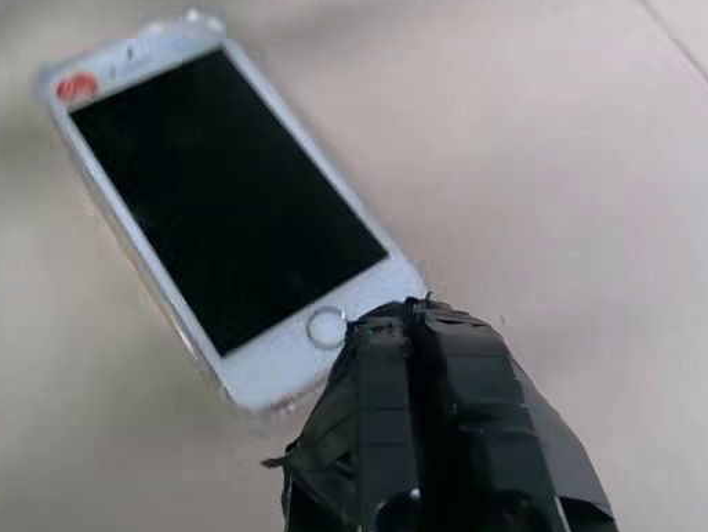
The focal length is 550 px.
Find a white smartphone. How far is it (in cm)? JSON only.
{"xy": [253, 241], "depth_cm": 14.8}
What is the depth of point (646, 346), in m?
0.149
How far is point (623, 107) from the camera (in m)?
0.181
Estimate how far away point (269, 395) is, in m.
0.133
